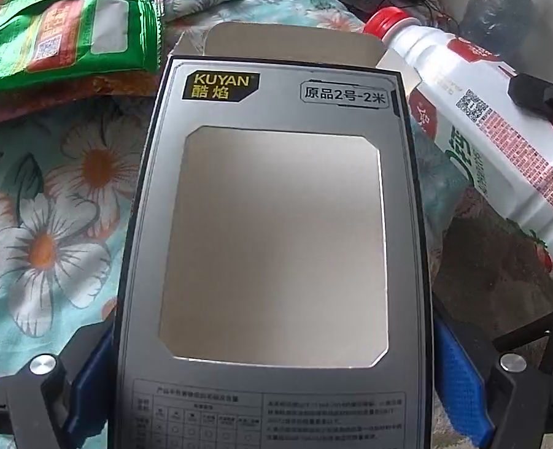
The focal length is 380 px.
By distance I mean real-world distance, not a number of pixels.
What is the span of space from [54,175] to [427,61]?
0.209m

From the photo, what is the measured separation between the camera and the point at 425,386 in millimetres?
83

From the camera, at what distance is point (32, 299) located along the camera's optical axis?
148mm

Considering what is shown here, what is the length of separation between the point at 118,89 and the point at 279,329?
0.163 m

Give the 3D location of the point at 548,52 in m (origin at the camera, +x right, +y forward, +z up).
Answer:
(1.158, 1.165, 0.699)

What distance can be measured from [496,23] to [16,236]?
1522 millimetres

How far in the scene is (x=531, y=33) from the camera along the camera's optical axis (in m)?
1.169

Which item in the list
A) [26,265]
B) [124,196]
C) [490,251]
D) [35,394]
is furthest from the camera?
[490,251]

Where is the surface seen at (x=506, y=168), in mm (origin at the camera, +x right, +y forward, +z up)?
(108, 153, 24)

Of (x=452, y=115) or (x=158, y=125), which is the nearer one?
(x=158, y=125)

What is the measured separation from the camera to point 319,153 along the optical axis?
10.4 centimetres

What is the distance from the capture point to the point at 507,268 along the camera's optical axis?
863 millimetres

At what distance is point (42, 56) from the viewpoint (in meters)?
0.156

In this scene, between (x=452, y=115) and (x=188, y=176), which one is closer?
(x=188, y=176)

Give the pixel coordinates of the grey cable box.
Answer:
(278, 353)

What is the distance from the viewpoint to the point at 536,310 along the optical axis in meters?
0.826

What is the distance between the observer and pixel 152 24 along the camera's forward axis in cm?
18.4

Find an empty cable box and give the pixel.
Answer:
(278, 230)

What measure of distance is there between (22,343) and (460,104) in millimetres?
237
